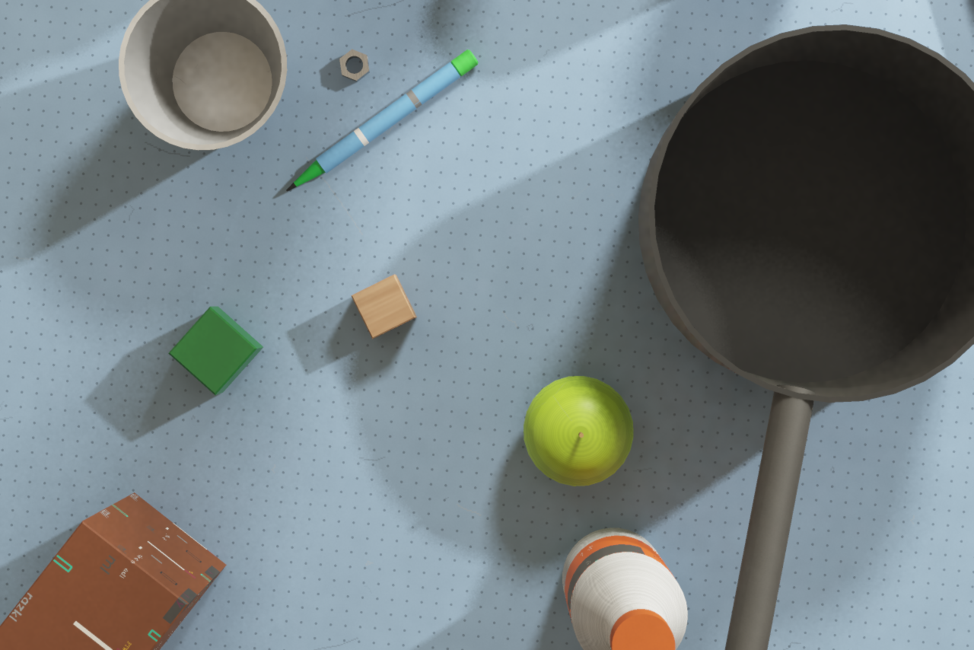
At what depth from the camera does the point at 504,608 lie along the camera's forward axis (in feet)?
3.914

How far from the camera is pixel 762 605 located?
105.7 centimetres

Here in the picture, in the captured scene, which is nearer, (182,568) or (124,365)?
(182,568)

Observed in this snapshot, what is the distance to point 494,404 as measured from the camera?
3.909 feet

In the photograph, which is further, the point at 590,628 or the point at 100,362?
the point at 100,362

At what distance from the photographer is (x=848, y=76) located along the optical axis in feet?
3.888

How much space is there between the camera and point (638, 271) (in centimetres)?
119.0

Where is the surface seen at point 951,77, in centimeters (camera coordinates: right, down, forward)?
(24.8, -13.2, 108.6)

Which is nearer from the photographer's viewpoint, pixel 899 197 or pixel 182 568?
pixel 182 568

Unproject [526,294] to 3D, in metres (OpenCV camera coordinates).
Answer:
(0.023, -0.018, 1.191)

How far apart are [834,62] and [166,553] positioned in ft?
1.554

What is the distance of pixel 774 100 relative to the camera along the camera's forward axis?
1.185 metres

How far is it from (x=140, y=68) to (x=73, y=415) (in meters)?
0.211

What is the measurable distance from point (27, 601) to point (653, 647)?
323 millimetres

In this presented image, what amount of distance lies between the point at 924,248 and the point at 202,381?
42.5 centimetres

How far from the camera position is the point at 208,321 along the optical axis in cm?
115.5

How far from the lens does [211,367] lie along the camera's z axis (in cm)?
115.5

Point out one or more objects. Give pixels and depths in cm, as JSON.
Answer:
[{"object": "pen", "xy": [388, 117], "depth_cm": 117.9}, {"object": "cup", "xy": [202, 70], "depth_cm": 118.5}]
